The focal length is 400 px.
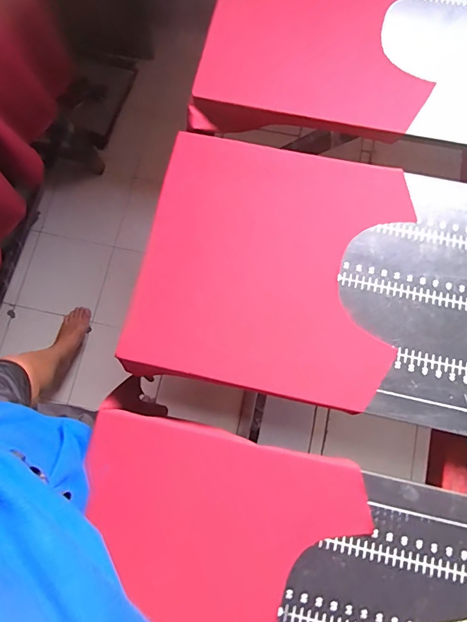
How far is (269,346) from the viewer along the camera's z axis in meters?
0.625

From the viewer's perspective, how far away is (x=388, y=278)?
0.635 metres

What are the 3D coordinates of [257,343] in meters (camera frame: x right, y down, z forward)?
(0.038, 0.051, 0.630)

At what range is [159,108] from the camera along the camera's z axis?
1893mm

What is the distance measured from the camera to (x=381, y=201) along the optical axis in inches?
26.05

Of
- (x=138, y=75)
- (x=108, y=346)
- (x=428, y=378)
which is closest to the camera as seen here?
(x=428, y=378)

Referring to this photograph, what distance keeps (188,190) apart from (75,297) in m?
1.129

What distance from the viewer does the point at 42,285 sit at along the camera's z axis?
1654 mm

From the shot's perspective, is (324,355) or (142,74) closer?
(324,355)

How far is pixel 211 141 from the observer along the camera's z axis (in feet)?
2.275

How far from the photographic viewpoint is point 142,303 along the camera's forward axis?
0.662 metres

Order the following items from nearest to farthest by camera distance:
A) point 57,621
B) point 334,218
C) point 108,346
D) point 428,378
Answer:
point 57,621 < point 428,378 < point 334,218 < point 108,346

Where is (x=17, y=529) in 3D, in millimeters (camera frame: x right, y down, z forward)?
(-178, 181, 332)

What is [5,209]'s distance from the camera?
40.82 inches

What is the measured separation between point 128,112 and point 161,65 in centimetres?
28.7

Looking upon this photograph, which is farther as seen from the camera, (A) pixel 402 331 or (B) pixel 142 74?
(B) pixel 142 74

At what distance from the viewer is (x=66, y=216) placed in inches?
67.59

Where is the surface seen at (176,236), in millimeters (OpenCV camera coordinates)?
(-95, -125, 674)

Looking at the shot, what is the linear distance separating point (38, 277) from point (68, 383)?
1.554 ft

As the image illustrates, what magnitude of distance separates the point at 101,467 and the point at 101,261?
123.6 cm

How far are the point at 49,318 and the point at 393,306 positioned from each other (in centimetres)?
138.1

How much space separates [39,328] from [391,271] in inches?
54.81

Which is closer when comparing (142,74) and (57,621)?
(57,621)
